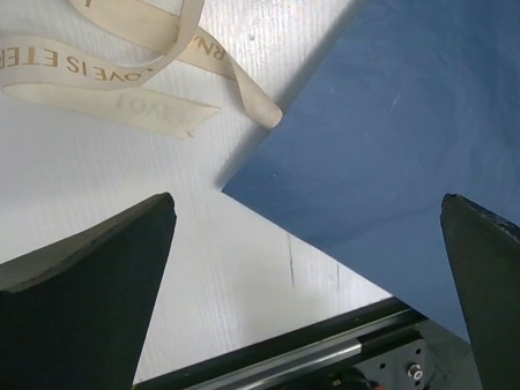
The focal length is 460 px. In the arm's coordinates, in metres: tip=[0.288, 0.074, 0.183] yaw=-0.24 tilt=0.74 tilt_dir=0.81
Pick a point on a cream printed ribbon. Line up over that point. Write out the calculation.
Cream printed ribbon: pixel (45, 70)
Spot straight below the gripper: (204, 119)
Gap right in the picture ≈ -0.083 m
Gap up in the picture ≈ 0.037 m
Picture right, in the arm's axes = (cos(yaw), sin(yaw)) = (cos(-0.24), sin(-0.24)) = (0.971, -0.238)
Picture up, in the arm's axes = (-sin(yaw), cos(yaw)) = (0.238, 0.971)
Move = gap right × picture right + gap up × picture up = -0.083 × (0.971, -0.238) + 0.037 × (0.238, 0.971) = (-0.072, 0.056) m
Target = tip + move = (0.288, 0.074) + (-0.072, 0.056) = (0.216, 0.130) m
Length of the move = √((-0.072)² + 0.056²) = 0.091 m
Lined up already (within 0.02 m)? 0.091 ≥ 0.02, so no
